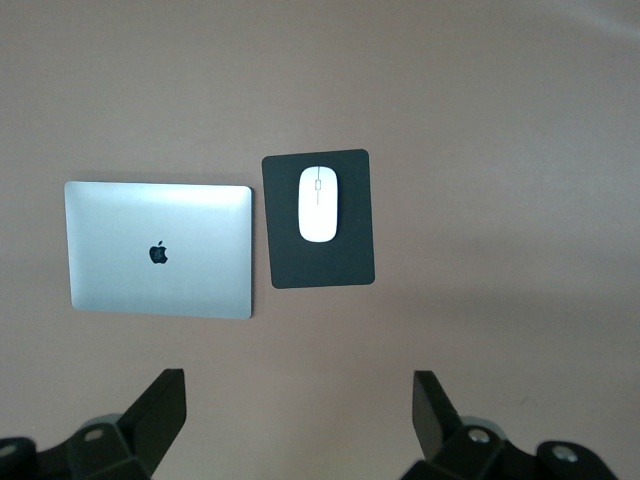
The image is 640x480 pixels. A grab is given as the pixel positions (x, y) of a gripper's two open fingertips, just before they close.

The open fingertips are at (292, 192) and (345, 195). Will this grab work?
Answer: Yes

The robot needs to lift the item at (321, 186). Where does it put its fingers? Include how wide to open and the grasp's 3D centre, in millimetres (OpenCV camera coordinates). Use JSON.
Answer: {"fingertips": [[293, 203], [343, 203]], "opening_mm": 77, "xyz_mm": [-7, -63, 599]}

